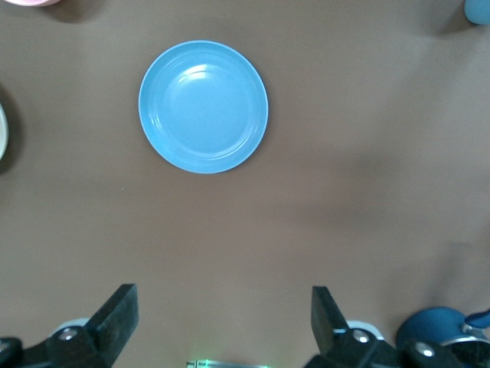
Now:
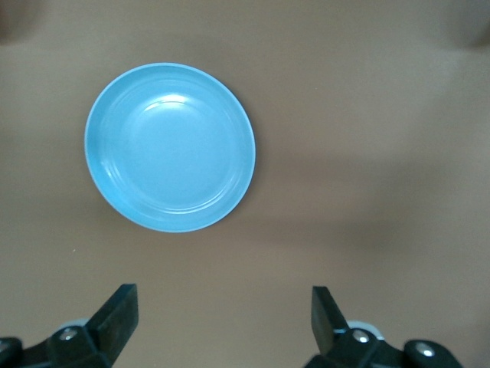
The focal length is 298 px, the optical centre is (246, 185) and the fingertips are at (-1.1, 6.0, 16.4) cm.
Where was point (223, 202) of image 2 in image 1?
[242, 151]
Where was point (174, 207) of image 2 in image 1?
[203, 154]
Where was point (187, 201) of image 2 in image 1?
[213, 150]
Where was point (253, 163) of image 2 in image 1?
[266, 122]
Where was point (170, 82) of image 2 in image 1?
[205, 55]
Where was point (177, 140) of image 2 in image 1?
[207, 102]
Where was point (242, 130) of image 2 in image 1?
[258, 96]
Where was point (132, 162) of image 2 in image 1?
[172, 117]
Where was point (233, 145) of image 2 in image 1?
[251, 107]
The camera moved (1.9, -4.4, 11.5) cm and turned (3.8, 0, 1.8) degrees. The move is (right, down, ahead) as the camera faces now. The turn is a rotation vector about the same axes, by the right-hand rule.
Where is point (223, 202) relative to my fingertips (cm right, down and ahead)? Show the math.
Match in image 1: (242, 151)
Lens distortion: small
Without the rotation = (242, 151) rotated by (-3.8, 0, -1.8) degrees = (241, 171)
Disparity in y = 171 - 202 = -31 px
Pixels from centre = 171 - 185 = -14 px
Depth = (focal length * move down - pixels from centre * move ahead) / disparity = (298 * (-4.4) - (-14) * 11.5) / (-31) = (-1311.2 - (-161)) / (-31) = -1150.2 / (-31) = 37.1 cm
Right of the camera = (x - centre x) * depth / focal length = (223 - 246) * 37.1 / 298 = -2.9 cm
Down from the camera = (y - centre y) * depth / focal length = (202 - 185) * 37.1 / 298 = 2.1 cm
From the fingertips = (right, down, depth) - fingertips = (-2.9, 2.1, 37.1) - (-1.1, 6.0, 16.4) = (-1.8, -3.9, 20.7) cm
Is that point where the fingertips would close? no
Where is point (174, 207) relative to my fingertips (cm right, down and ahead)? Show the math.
Match in image 1: (203, 154)
Lens distortion: small
Without the rotation = (203, 154) rotated by (-3.8, 0, -1.8) degrees = (203, 175)
Disparity in y = 175 - 207 = -32 px
Pixels from centre = 175 - 185 = -10 px
Depth = (focal length * move down - pixels from centre * move ahead) / disparity = (298 * (-4.4) - (-10) * 11.5) / (-32) = (-1311.2 - (-115)) / (-32) = -1196.2 / (-32) = 37.4 cm
Right of the camera = (x - centre x) * depth / focal length = (174 - 246) * 37.4 / 298 = -9.0 cm
Down from the camera = (y - centre y) * depth / focal length = (207 - 185) * 37.4 / 298 = 2.8 cm
From the fingertips = (right, down, depth) - fingertips = (-9.0, 2.8, 37.4) - (-1.1, 6.0, 16.4) = (-7.9, -3.2, 21.0) cm
Is that point where the fingertips would close? no
